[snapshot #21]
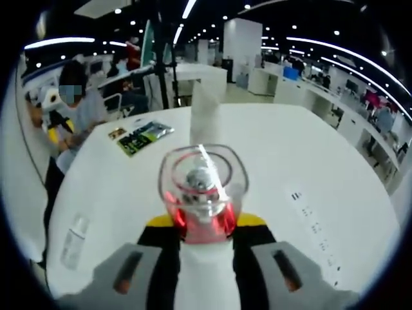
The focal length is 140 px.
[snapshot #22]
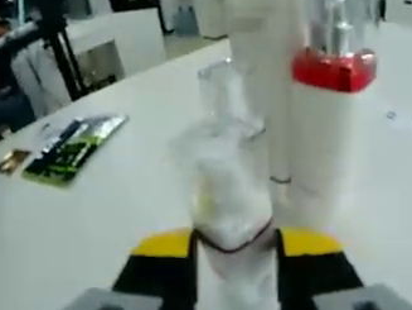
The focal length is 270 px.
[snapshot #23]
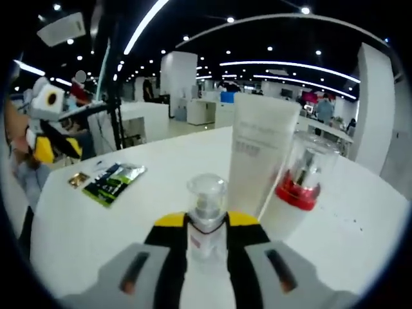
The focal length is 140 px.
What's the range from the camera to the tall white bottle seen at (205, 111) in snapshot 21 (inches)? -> 3.8 in
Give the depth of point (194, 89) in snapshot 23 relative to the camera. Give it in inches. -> 136.4 in
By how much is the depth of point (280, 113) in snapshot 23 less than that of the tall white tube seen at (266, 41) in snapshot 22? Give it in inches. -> 1.6 in
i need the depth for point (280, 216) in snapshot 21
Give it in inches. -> 7.6 in
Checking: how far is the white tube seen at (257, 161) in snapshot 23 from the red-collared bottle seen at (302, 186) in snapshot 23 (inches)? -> 1.7 in
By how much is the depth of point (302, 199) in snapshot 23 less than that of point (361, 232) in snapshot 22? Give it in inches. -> 3.9 in
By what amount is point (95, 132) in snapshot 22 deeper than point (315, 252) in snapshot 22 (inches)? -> 11.0 in
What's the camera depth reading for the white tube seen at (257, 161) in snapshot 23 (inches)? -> 4.2 in
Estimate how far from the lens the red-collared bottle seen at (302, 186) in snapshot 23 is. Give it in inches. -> 3.1 in
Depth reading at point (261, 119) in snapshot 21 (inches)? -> 18.3 in
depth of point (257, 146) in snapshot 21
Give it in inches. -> 13.4 in
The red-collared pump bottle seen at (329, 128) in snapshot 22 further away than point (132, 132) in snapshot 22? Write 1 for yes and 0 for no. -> 0
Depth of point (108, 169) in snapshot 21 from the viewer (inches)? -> 10.7 in
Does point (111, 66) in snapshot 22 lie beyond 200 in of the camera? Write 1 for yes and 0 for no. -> 0
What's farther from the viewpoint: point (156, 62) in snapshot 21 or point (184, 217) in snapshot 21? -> point (156, 62) in snapshot 21
